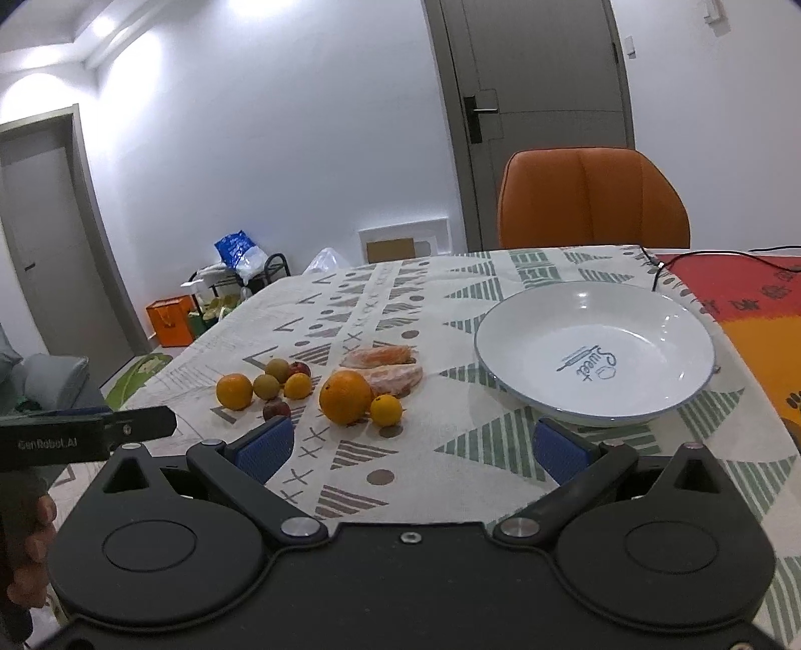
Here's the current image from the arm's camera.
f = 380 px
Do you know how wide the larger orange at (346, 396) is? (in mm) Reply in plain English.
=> Just about 38 mm.
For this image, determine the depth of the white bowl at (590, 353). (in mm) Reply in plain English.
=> Close to 306 mm.
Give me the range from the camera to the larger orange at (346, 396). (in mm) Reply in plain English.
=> About 280 mm from the camera.
